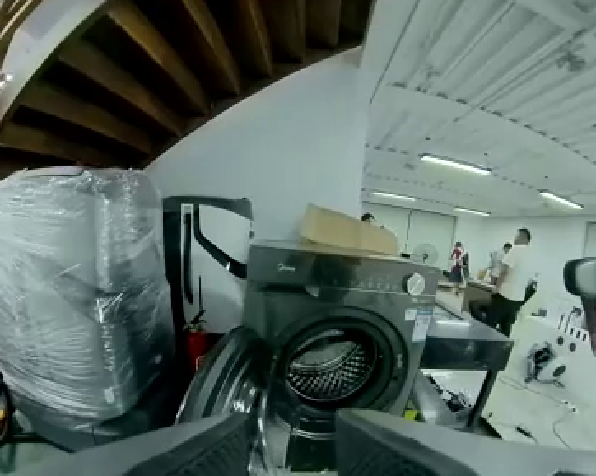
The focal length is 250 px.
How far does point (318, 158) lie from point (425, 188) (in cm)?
421.7

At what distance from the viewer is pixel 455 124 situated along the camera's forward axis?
2.928m

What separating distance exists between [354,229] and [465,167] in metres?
3.313

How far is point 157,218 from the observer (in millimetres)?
933

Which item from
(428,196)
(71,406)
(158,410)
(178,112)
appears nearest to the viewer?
(71,406)

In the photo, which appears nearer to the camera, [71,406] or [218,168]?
[71,406]

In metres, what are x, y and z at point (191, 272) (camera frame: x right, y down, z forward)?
(-0.616, 0.185, 1.365)

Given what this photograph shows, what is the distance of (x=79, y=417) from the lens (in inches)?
20.26

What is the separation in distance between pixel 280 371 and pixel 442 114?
3388 millimetres

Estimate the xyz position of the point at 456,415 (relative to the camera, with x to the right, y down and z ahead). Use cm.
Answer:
(103.4, 107.2, 115.9)

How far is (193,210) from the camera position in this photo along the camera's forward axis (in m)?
1.388

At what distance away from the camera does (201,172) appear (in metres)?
1.911

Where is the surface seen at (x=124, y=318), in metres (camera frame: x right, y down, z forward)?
(-0.582, 0.246, 0.693)

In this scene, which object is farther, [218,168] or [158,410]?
[218,168]

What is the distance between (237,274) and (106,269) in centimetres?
82.1

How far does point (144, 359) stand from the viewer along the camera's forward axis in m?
0.757

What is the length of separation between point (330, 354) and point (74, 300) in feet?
3.401

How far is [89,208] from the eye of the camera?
620 mm

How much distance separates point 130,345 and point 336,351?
870 millimetres

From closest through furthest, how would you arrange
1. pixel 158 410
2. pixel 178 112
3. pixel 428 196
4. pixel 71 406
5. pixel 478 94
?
pixel 71 406
pixel 158 410
pixel 178 112
pixel 478 94
pixel 428 196

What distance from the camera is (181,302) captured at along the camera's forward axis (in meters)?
1.352

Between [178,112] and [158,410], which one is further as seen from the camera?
[178,112]

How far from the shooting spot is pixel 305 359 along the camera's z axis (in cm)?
106.4
